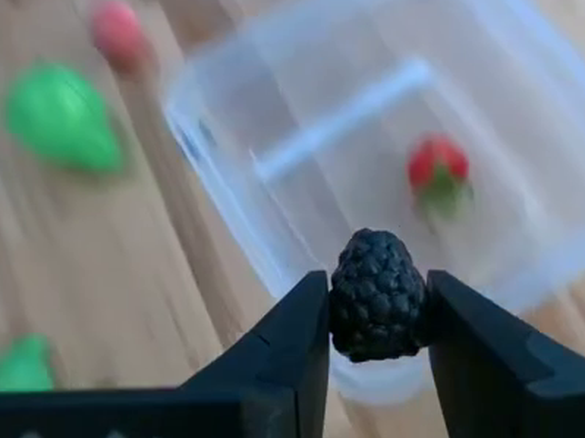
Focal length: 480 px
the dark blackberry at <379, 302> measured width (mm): 19
